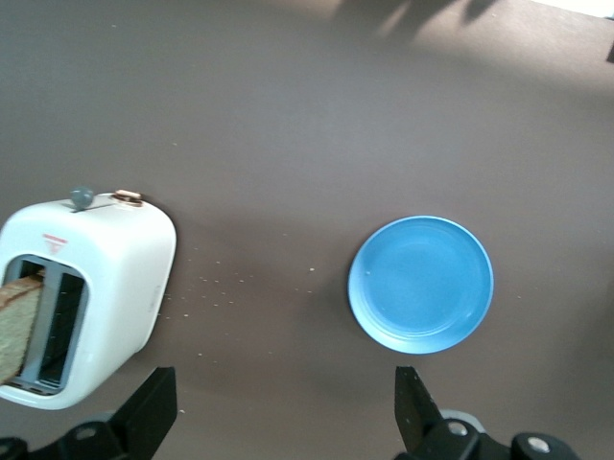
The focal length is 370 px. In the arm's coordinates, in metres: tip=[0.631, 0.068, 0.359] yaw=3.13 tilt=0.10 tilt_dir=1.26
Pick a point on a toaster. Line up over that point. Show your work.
Toaster: pixel (110, 279)
Going straight down, the gripper lands at: (310, 229)
Gap right in the image: about -0.200 m
Gap up in the image: about -0.019 m
Image right, in the arm's axes = (cos(yaw), sin(yaw)) = (cos(3.13), sin(3.13)) = (-1.000, 0.012)
Image up, in the arm's axes = (-sin(yaw), cos(yaw)) = (-0.012, -1.000)
Move = gap right * image right + gap up * image up = -0.200 * (-1.000, 0.012) + (-0.019) * (-0.012, -1.000) = (0.200, 0.017) m
New position = tip + move = (0.631, 0.068) + (0.200, 0.017) = (0.831, 0.085) m
Distance to move = sqrt(0.200^2 + 0.017^2) = 0.201 m
Lined up already (within 0.02 m)? 0.201 >= 0.02, so no
